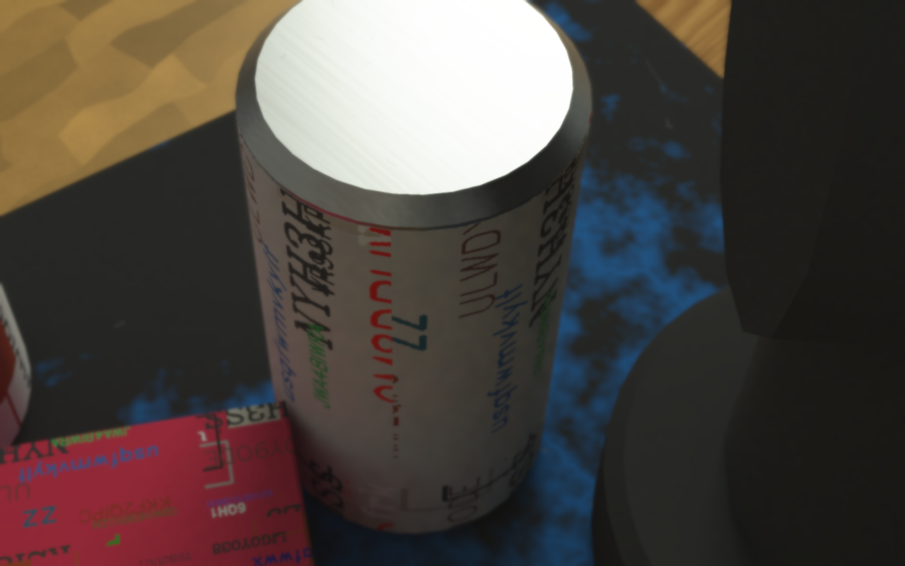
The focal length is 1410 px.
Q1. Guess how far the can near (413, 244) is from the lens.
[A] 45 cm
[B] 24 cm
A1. [B] 24 cm

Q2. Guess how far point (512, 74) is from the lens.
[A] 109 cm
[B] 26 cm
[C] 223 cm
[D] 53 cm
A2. [B] 26 cm

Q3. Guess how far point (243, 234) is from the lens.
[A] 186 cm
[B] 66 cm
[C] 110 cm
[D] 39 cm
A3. [D] 39 cm

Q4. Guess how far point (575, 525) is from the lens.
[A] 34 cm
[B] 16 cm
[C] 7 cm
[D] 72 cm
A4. [A] 34 cm

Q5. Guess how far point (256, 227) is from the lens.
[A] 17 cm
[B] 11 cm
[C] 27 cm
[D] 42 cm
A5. [C] 27 cm

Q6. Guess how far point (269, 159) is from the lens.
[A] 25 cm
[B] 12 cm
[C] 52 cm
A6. [A] 25 cm

